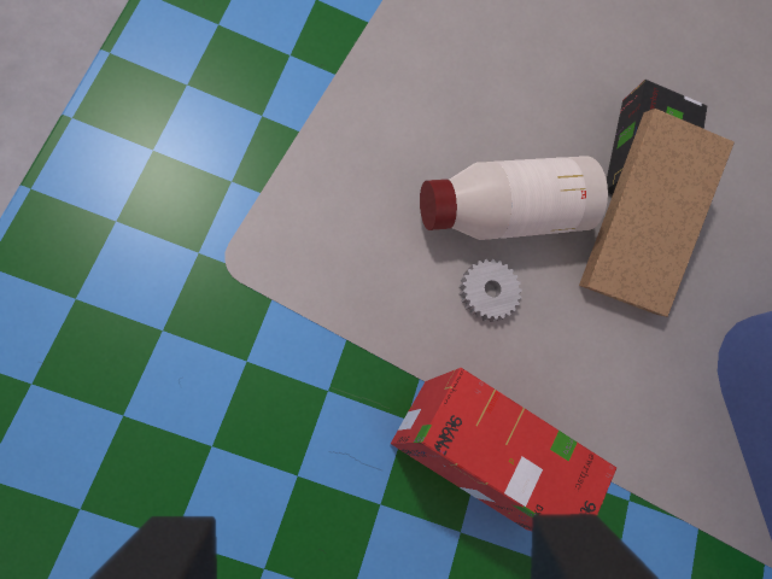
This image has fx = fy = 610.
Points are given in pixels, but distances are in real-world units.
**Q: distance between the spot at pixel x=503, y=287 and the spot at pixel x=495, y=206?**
5.5cm

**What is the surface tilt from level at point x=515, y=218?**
51 deg

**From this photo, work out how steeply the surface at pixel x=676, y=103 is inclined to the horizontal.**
0 deg

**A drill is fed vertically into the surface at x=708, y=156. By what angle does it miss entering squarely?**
20 deg

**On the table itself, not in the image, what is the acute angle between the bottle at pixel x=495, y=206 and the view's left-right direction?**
10 deg

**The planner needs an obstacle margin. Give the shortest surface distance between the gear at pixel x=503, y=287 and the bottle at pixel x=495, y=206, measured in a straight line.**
1.2cm

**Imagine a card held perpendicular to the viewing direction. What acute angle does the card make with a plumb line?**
71 deg

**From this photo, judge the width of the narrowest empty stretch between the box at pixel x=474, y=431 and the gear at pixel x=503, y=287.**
5.2cm

